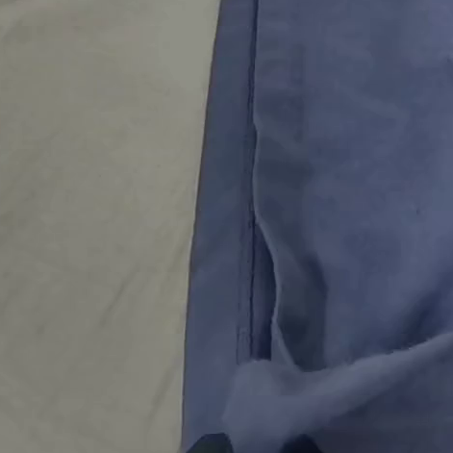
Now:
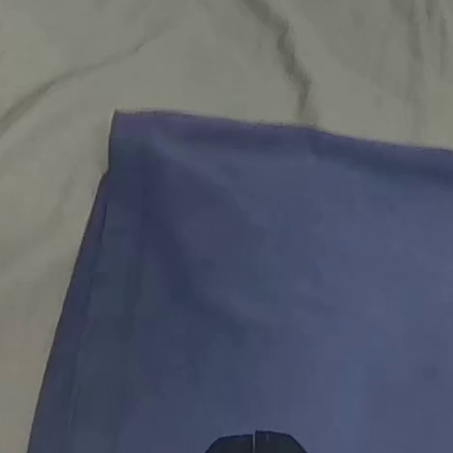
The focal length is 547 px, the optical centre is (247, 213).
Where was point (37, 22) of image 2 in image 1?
out of view
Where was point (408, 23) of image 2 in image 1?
out of view
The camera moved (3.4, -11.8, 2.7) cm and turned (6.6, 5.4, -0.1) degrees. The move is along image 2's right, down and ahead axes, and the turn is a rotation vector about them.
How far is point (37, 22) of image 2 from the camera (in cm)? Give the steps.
Match in image 1: out of view, so can't triangulate
Depth ≈ 33.2 cm
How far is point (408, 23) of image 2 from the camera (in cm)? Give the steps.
Match in image 1: out of view, so can't triangulate
Depth ≈ 40.4 cm
